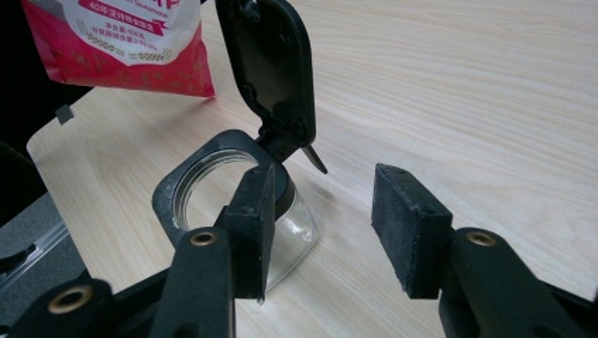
Which is nearer to the camera, would you say: the jar at 212,190 or the spot at pixel 208,162?
spot at pixel 208,162
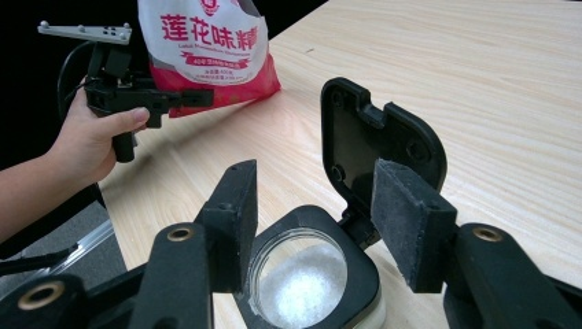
Which is nearer to the camera, would you say: the bag at 206,47 or the jar at 302,281?
jar
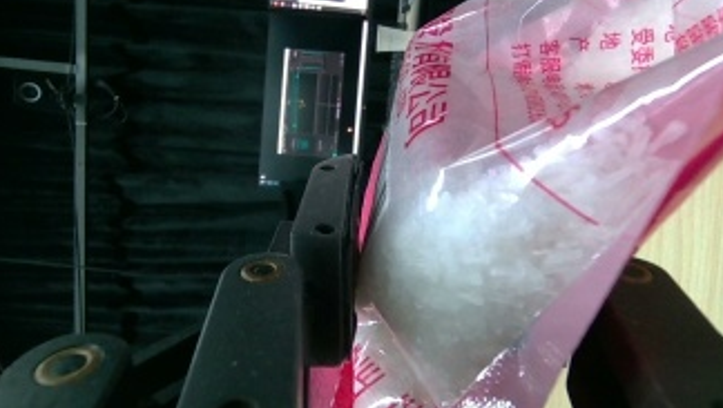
Which is nearer to the camera, would you say: the spot at pixel 195,76 or the spot at pixel 266,380?
spot at pixel 266,380
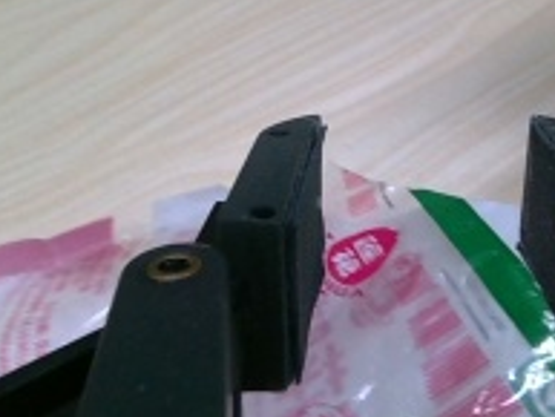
Which is nearer to the camera, would you say: the spot at pixel 257,268 or the packet at 424,355?
spot at pixel 257,268
